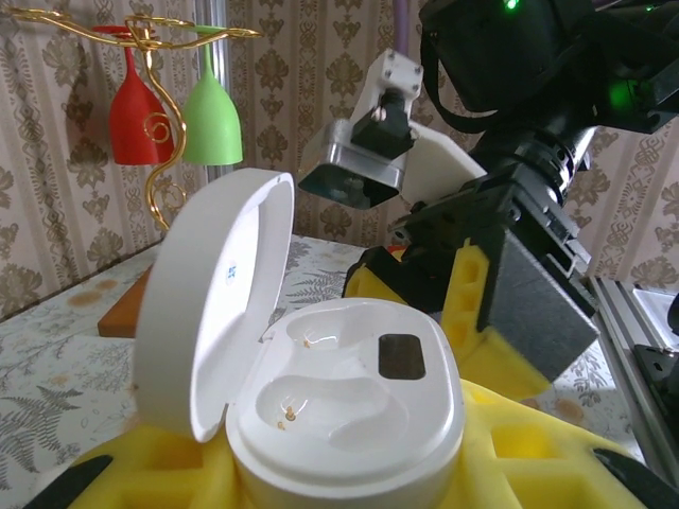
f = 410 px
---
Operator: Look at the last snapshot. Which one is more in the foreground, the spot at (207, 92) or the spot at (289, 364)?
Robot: spot at (289, 364)
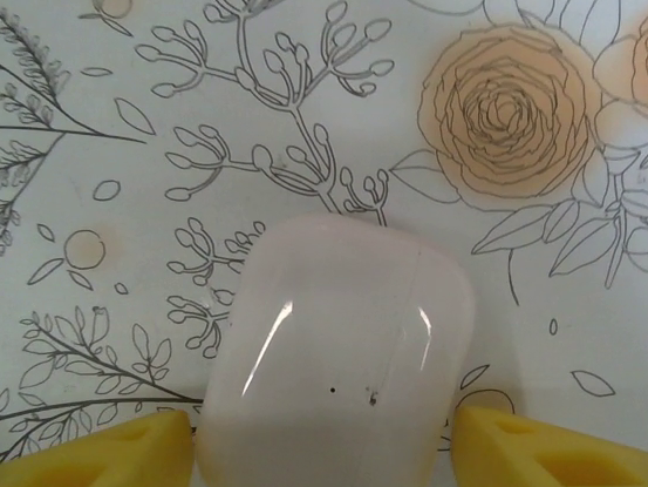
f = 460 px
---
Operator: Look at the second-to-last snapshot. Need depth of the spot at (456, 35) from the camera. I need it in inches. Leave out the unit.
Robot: 7.7
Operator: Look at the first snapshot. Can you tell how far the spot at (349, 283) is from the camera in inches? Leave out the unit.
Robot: 9.4
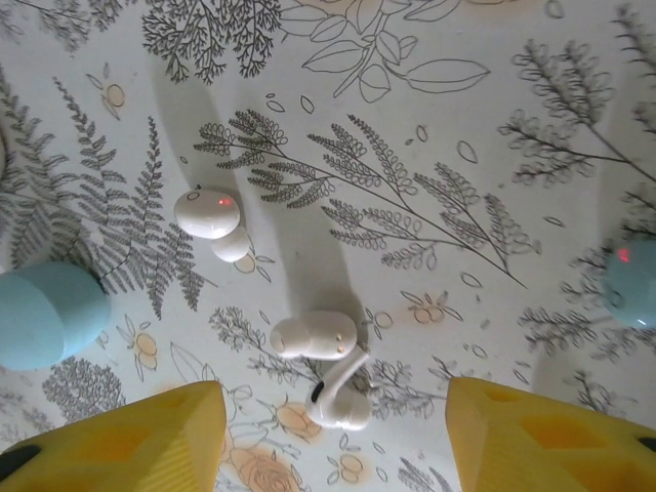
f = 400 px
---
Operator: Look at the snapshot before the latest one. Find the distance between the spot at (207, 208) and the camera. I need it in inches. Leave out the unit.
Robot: 3.9
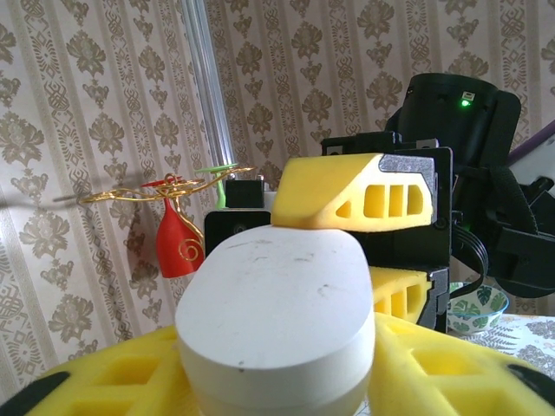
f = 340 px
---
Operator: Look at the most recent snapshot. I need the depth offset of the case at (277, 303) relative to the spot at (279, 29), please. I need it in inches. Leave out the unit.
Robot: -25.9
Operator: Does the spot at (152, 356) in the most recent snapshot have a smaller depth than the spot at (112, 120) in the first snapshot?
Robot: Yes
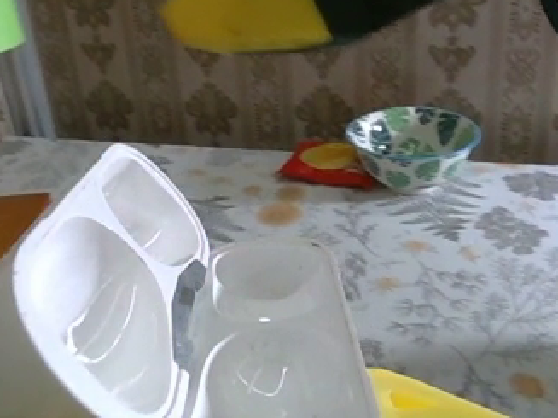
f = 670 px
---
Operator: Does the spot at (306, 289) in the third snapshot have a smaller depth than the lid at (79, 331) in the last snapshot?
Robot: No
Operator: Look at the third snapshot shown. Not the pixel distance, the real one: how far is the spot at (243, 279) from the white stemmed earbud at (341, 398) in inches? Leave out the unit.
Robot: 2.1
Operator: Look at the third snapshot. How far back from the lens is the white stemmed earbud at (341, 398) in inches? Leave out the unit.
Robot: 5.3
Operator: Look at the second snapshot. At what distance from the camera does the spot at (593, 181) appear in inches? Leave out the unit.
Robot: 3.9
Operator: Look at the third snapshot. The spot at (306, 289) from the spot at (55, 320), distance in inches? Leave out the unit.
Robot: 3.8
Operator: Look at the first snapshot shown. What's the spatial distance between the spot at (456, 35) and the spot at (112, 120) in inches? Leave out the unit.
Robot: 20.0
